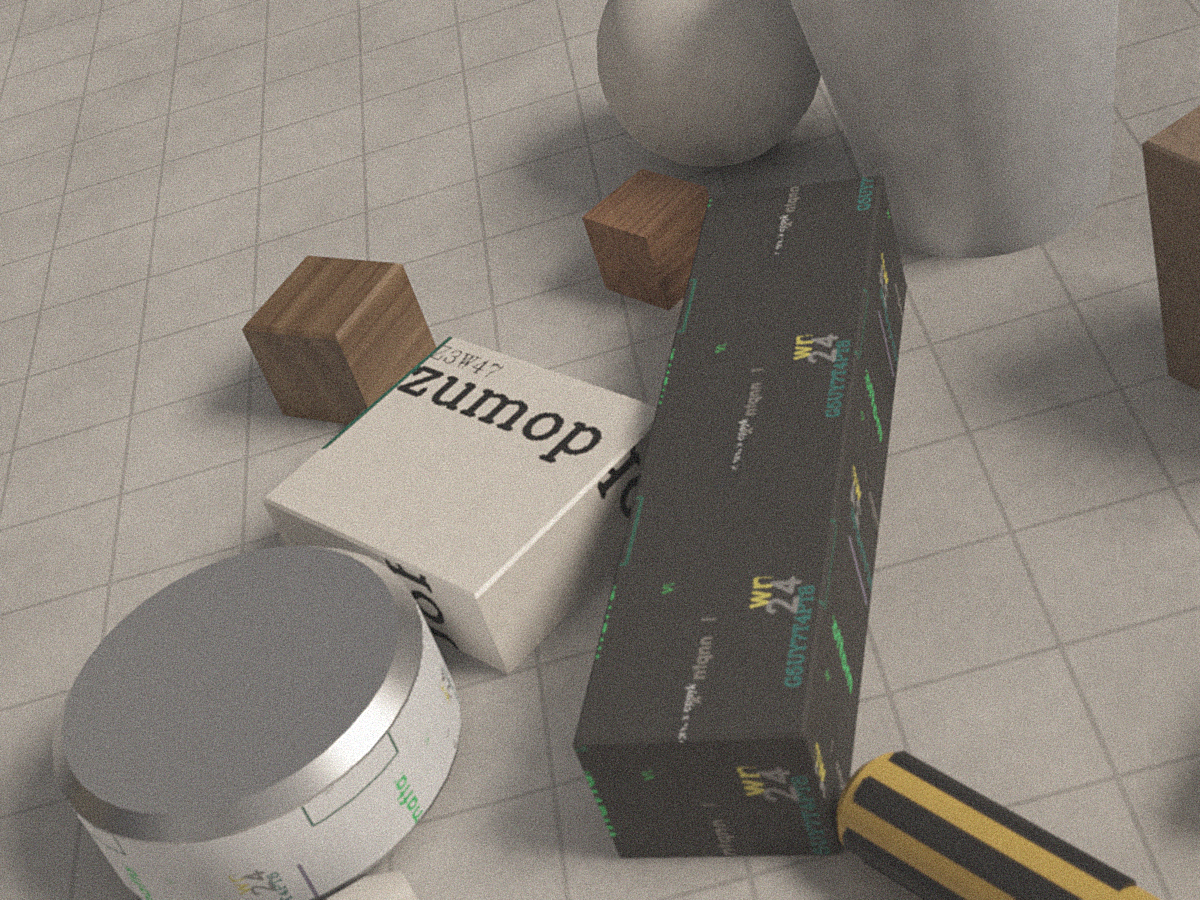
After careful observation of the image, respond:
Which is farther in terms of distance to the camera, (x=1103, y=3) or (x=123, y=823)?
(x=1103, y=3)

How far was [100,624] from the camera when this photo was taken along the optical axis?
506 mm

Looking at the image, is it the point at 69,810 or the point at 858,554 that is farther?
the point at 69,810

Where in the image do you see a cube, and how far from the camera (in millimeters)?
(338,336), 517 millimeters

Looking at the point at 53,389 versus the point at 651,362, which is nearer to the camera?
the point at 651,362

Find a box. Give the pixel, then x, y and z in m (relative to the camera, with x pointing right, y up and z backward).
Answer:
[478, 494], at (-0.029, -0.010, -0.461)

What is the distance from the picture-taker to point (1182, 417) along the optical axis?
1.492ft

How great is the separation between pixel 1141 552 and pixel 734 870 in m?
0.12

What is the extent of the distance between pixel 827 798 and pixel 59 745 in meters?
0.17

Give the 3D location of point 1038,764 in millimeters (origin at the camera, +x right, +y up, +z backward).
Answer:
(87, -63, -391)

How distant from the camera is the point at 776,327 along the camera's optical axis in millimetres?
460

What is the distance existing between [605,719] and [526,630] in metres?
0.07

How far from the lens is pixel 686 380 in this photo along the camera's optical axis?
45.4 centimetres

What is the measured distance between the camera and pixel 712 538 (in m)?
0.41

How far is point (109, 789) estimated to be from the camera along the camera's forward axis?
1.333 ft

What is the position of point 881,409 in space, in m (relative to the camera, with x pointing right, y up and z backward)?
(0.067, 0.010, -0.469)

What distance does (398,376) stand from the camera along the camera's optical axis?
1.774 ft

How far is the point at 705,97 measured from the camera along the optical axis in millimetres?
549

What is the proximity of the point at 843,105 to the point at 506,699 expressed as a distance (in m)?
0.18
